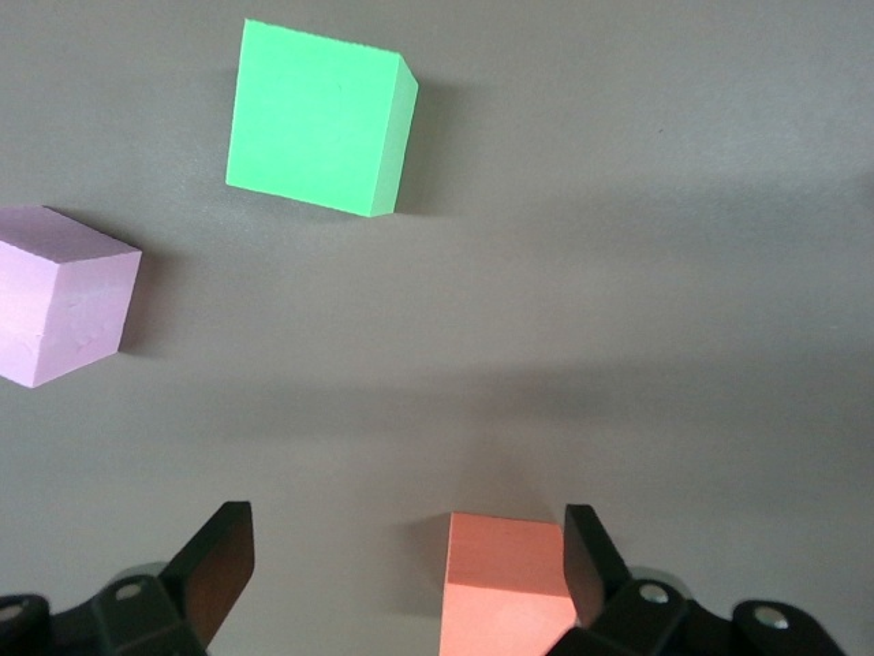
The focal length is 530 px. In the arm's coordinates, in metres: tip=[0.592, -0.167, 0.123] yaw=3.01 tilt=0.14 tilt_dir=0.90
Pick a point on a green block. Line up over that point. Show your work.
Green block: at (318, 116)
Where the gripper would land: (439, 398)
Error right in the picture ≈ -0.039 m
Error up in the picture ≈ 0.135 m
Picture right, in the arm's axes = (cos(yaw), sin(yaw)) = (cos(3.01), sin(3.01)) = (-0.991, 0.131)
Picture up, in the arm's axes = (-sin(yaw), cos(yaw)) = (-0.131, -0.991)
Move = error right · picture right + error up · picture up = -0.039 · (-0.991, 0.131) + 0.135 · (-0.131, -0.991) = (0.021, -0.139) m
Target = tip + move = (0.592, -0.167) + (0.021, -0.139) = (0.613, -0.306) m
Distance to move = √(0.021² + (-0.139)²) = 0.141 m
Lined up before moving (within 0.02 m)? 0.141 ≥ 0.02, so no
